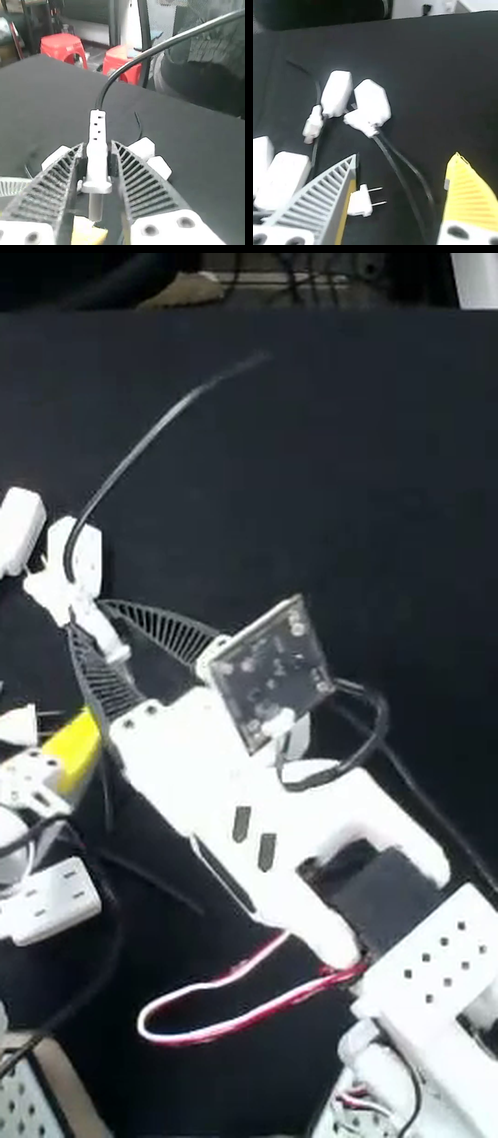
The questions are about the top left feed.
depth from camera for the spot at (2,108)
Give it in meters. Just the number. 0.492
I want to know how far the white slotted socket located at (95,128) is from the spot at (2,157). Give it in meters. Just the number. 0.299
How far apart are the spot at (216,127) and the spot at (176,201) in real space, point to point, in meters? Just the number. 0.364
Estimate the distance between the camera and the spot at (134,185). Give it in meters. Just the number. 0.097
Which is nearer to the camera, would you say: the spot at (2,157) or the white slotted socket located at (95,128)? white slotted socket located at (95,128)
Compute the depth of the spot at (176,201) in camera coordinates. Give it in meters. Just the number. 0.087
